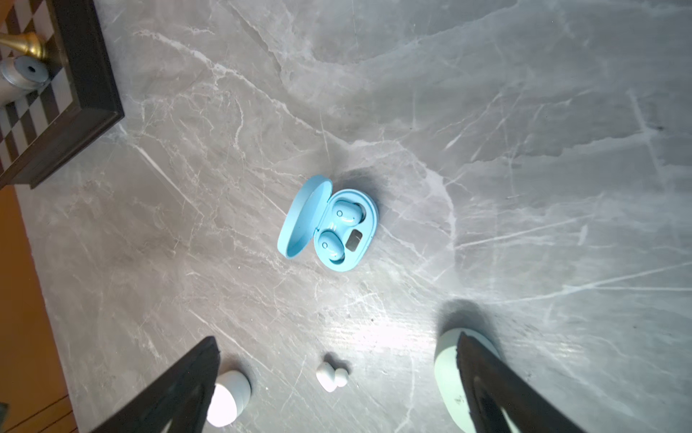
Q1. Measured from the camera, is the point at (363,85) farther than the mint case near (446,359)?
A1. Yep.

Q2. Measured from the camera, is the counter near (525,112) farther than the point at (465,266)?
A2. Nope.

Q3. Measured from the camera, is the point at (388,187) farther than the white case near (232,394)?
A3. Nope.

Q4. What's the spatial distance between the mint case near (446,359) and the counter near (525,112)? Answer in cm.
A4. Approximately 14.5 cm.

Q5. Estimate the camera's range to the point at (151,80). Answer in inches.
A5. Approximately 10.4 in.

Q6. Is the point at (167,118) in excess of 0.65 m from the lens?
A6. Nope.

